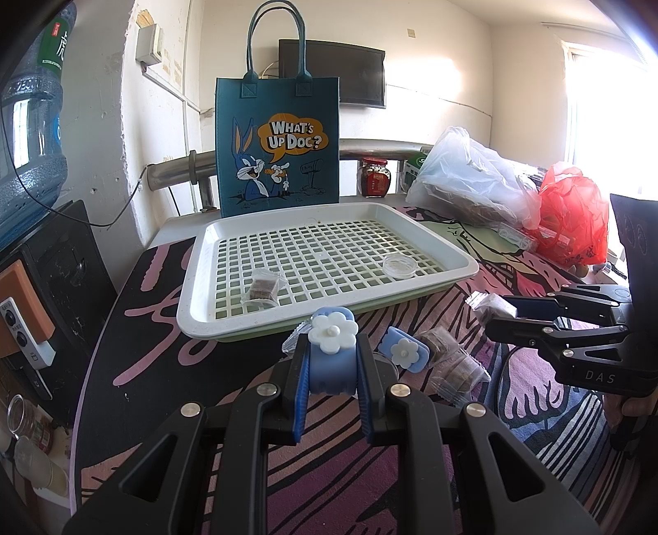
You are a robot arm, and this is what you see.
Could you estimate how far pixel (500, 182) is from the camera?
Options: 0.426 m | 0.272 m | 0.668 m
0.426 m
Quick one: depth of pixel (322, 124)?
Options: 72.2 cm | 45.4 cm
45.4 cm
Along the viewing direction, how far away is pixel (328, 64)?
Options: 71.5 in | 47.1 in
47.1 in
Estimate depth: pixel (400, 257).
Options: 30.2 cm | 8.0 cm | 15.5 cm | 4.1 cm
30.2 cm
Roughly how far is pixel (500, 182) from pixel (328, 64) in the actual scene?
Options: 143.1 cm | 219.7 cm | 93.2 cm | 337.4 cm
143.1 cm
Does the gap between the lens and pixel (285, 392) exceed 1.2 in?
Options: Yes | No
Yes
